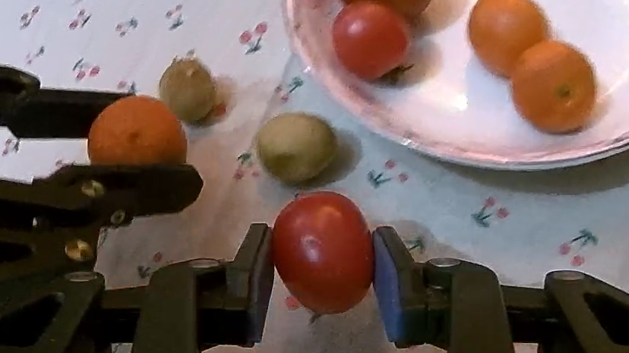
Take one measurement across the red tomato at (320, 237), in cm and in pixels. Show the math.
Actual span ≈ 3.3 cm
Opposite edges: (314, 192), (331, 314)
Span in the image = √((331 - 314)² + (314 - 192)²) = 123 px
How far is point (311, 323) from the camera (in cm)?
17.9
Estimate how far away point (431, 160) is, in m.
0.21
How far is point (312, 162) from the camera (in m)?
0.20
